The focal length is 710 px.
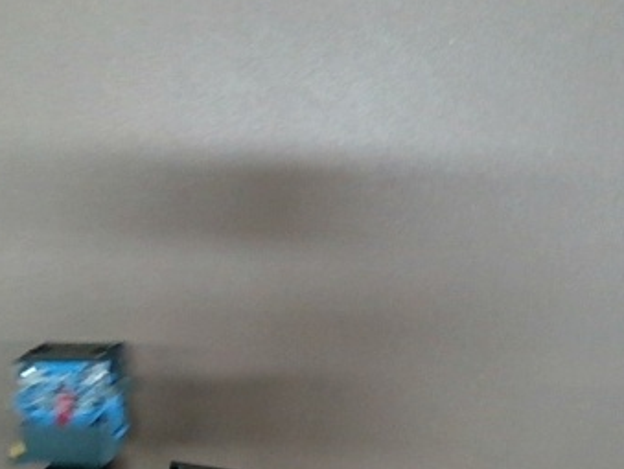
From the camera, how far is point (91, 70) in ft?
0.844

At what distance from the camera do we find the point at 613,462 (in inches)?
11.10

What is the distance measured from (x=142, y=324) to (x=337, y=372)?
77 mm

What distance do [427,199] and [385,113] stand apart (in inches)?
1.39

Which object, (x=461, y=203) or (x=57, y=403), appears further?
(x=461, y=203)

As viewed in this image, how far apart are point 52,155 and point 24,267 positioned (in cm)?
4.4

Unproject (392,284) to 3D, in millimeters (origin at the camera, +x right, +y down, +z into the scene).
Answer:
(30, 19, 270)

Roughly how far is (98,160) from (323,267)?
9.2 centimetres

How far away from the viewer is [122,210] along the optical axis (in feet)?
0.864

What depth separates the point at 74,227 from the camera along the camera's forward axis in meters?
0.263

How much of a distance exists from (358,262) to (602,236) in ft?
0.301

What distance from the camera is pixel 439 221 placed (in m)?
0.268

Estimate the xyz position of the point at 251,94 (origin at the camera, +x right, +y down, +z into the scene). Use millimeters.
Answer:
(-22, -50, 260)

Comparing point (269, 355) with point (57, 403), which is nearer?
point (57, 403)

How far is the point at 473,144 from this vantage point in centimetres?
26.5

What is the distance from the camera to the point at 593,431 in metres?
0.280

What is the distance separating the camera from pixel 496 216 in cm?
26.9

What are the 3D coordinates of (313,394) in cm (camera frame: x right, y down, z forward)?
(0.1, 6.2, 27.4)

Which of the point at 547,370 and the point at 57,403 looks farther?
the point at 547,370

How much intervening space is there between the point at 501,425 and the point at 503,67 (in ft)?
0.446

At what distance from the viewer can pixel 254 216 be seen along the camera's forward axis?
0.265 m
